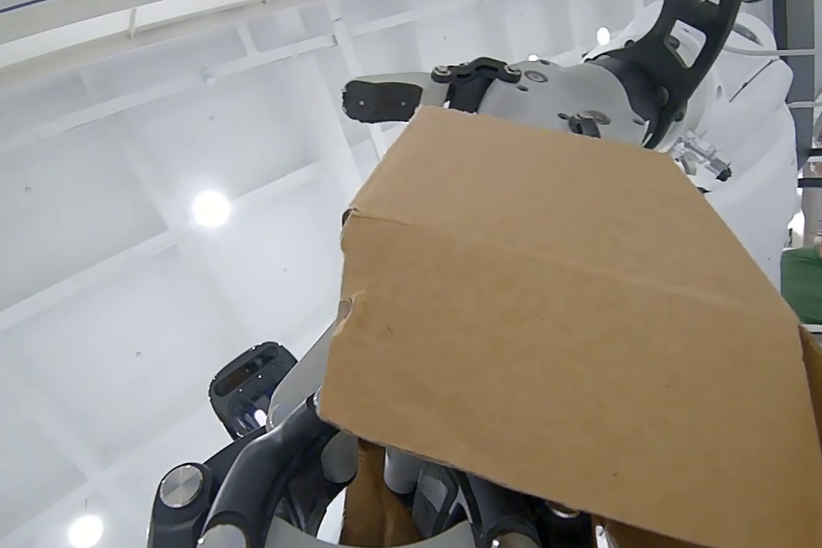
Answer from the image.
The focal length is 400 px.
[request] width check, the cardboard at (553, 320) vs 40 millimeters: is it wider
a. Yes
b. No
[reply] a. Yes
